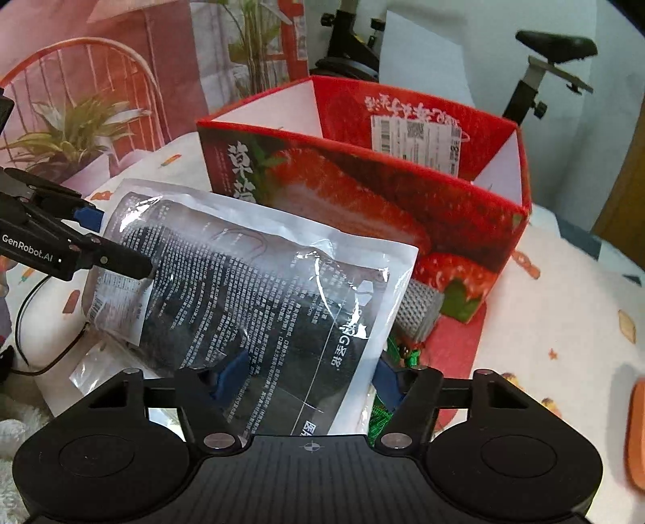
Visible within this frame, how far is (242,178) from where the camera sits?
28.1 centimetres

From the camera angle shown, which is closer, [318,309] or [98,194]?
[318,309]

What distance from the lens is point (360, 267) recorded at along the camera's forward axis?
5.89 inches

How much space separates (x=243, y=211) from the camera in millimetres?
178

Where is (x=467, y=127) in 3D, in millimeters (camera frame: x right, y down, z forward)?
(200, -195, 307)

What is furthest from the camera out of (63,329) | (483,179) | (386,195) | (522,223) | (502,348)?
(483,179)

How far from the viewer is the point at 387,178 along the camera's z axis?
19.4 centimetres

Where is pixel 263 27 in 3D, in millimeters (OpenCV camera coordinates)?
(-120, -646, 555)

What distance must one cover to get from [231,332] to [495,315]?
0.238 m

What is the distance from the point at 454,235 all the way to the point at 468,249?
0.047 ft

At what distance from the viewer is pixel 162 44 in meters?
0.398

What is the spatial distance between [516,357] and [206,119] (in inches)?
14.90

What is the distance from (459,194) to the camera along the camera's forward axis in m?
0.169

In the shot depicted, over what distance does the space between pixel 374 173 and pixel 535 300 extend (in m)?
0.224

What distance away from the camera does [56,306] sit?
0.912 feet

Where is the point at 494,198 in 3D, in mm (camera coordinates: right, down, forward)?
(114, -51, 155)

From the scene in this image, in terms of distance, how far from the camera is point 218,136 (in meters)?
0.257

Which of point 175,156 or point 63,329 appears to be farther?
point 175,156

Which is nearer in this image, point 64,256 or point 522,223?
point 64,256

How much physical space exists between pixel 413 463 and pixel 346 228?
214 mm

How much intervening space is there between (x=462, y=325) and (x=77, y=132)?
2.077ft

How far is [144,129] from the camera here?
48.1 centimetres

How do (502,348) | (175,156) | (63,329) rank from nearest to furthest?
1. (502,348)
2. (63,329)
3. (175,156)
